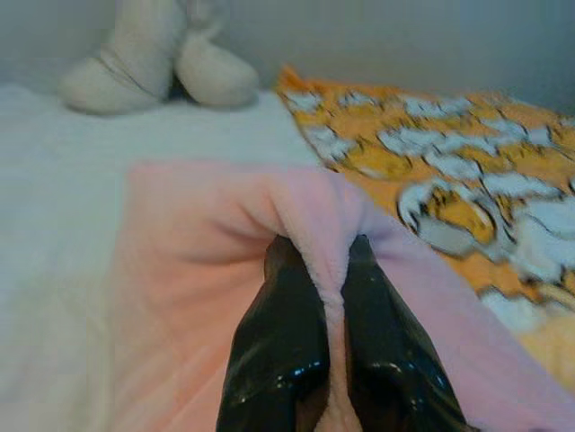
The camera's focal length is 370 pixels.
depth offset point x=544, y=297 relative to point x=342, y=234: 30 centimeters
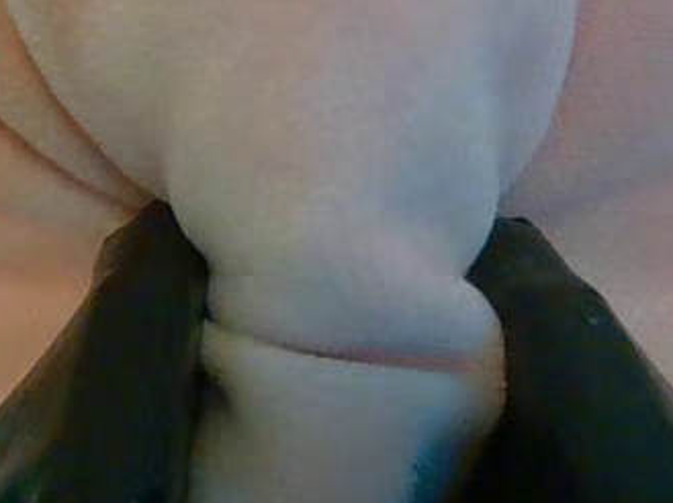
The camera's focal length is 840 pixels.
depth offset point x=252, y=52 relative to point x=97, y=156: -2 centimeters
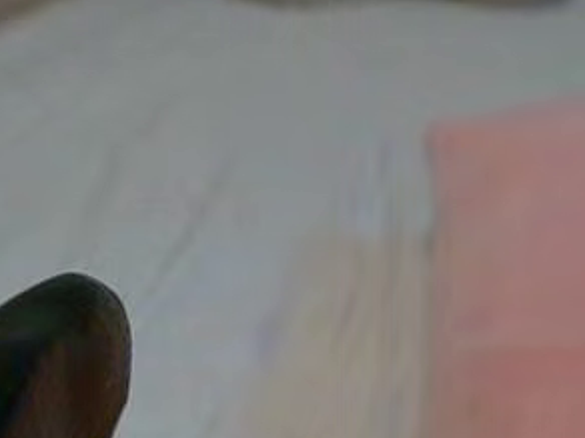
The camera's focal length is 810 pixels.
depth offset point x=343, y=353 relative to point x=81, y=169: -21 centimeters
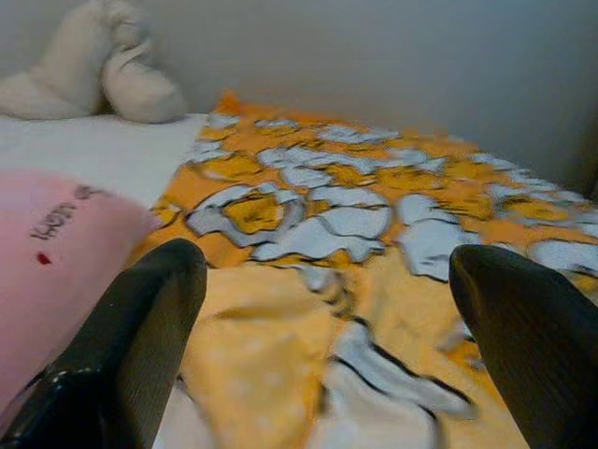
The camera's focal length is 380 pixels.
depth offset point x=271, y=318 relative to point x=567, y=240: -25 centimeters
